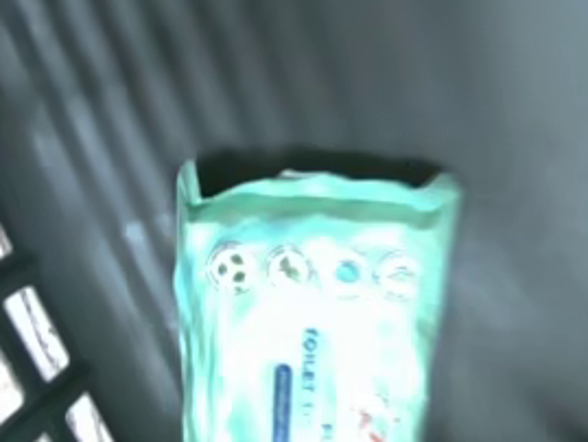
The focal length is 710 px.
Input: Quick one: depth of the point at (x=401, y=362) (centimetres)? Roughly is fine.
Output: 20 centimetres
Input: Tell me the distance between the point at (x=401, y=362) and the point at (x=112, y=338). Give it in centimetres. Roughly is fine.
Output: 9 centimetres
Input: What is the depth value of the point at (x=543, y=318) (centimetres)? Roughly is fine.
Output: 22 centimetres
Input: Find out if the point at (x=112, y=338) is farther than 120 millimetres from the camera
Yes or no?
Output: yes
